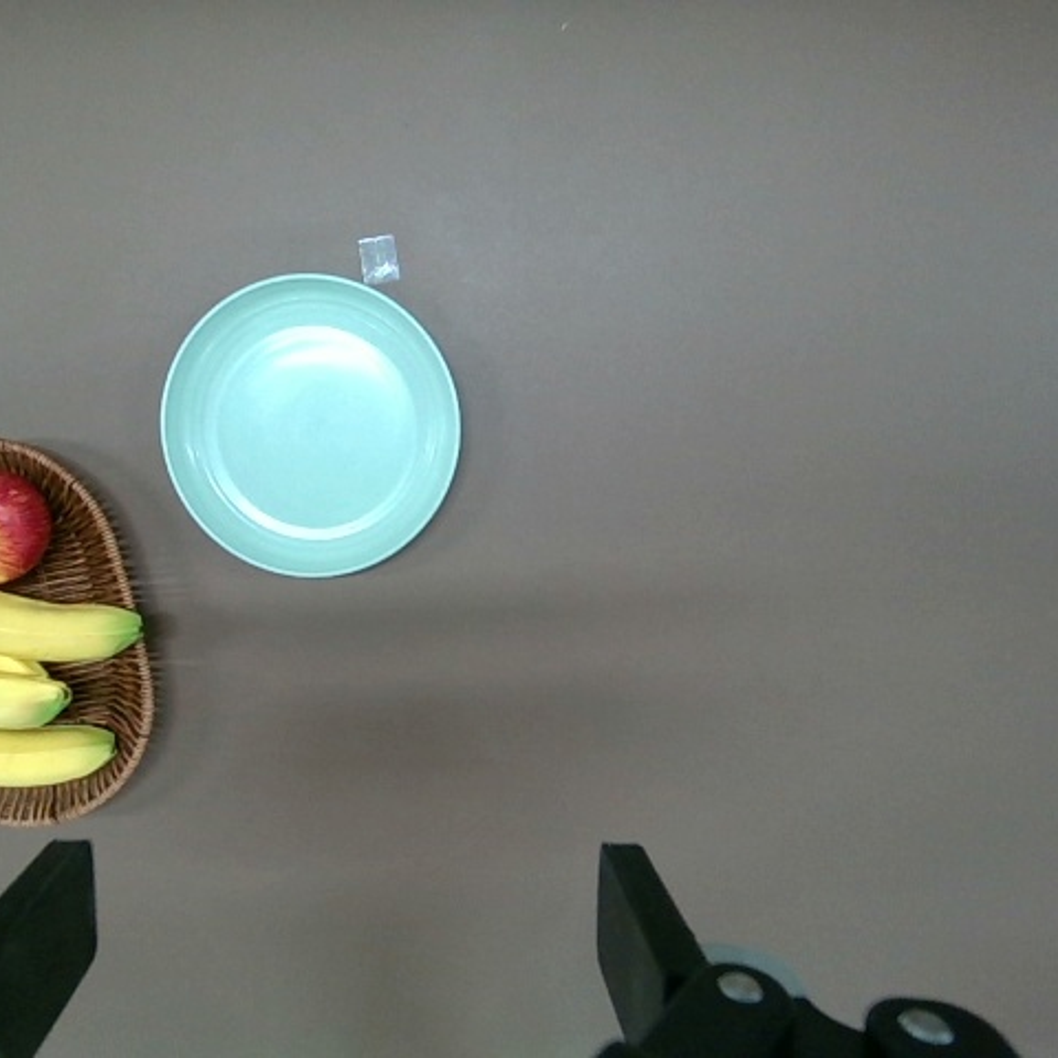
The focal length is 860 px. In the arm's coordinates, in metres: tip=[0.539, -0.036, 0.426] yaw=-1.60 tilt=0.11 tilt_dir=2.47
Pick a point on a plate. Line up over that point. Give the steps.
Plate: at (311, 408)
Spot straight below the gripper: (431, 517)
Offset right in the picture ≈ -0.079 m
Offset up in the picture ≈ 0.075 m
Picture right, in the arm's axes = (cos(yaw), sin(yaw)) = (cos(-1.60), sin(-1.60)) = (-0.029, -1.000)
Picture up, in the arm's axes = (-sin(yaw), cos(yaw)) = (1.000, -0.029)
Move = offset right * picture right + offset up * picture up = -0.079 * (-0.029, -1.000) + 0.075 * (1.000, -0.029) = (0.077, 0.077) m
Target = tip + move = (0.539, -0.036) + (0.077, 0.077) = (0.616, 0.041) m
Length of the move = sqrt(0.077^2 + 0.077^2) = 0.109 m
Already lined up (within 0.02 m)? 0.109 >= 0.02, so no
